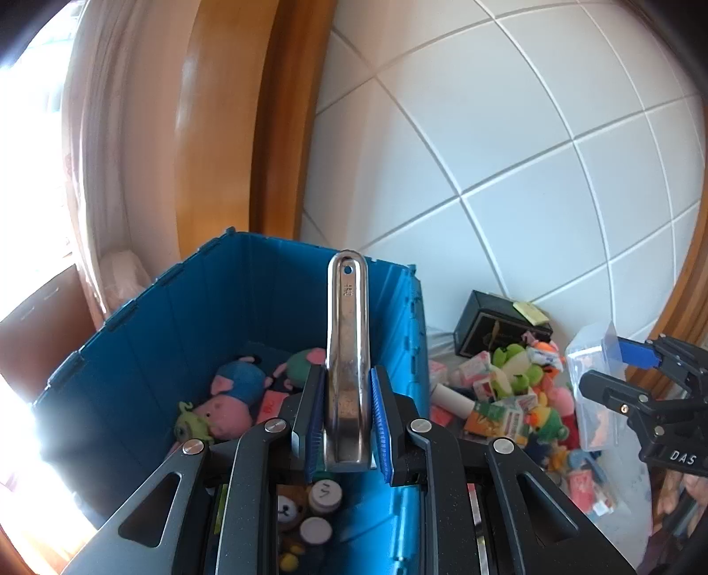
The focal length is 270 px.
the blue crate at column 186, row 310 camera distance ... 415 mm
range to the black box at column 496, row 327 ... 699 mm
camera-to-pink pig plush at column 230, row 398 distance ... 461 mm
